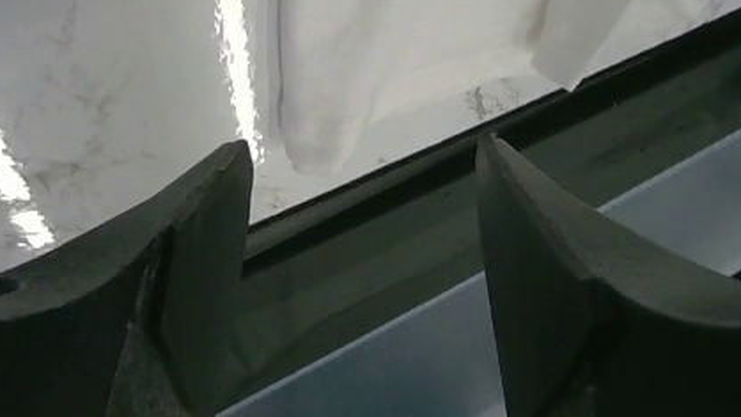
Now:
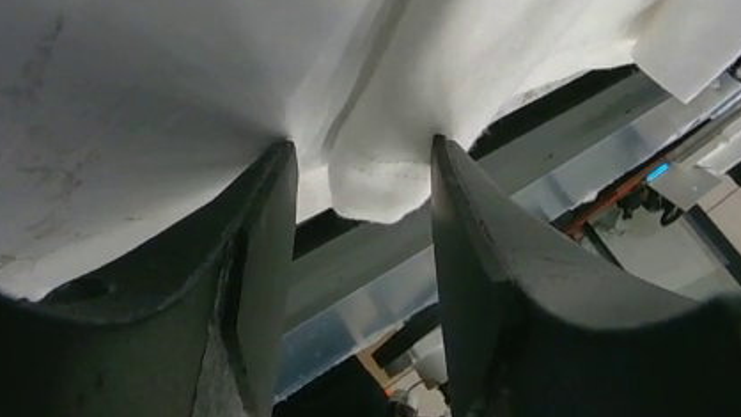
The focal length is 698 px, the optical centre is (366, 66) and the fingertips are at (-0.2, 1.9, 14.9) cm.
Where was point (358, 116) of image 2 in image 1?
[287, 95]
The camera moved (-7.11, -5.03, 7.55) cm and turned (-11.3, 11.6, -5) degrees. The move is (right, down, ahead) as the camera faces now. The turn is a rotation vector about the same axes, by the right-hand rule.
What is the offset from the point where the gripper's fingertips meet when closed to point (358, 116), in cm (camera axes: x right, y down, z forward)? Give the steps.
Same point in image 1: (287, 95)
Lens distortion: small
Corrected for the turn = (287, 95) rotated by (11.3, -11.6, 5) degrees = (140, -60)
Disparity in x = 140 - 358 = -218 px
Pixels from centre = 140 - 366 = -226 px
Depth = (focal length * move right - pixels from centre * move ahead) / disparity = (698 * (-7.11) - (-226) * 7.55) / (-218) = (-4962.78 - (-1706.3)) / (-218) = -3256.48 / (-218) = 14.9 cm
Right of the camera = (x - centre x) * depth / focal length = (358 - 366) * 14.9 / 698 = -0.2 cm
Down from the camera = (y - centre y) * depth / focal length = (116 - 66) * 14.9 / 698 = 1.1 cm
Offset = (right, down, depth) - fingertips = (-0.2, 1.1, 14.9) - (-0.2, 1.9, 14.9) = (0.0, -0.8, 0.0) cm
Between the fingers? maybe
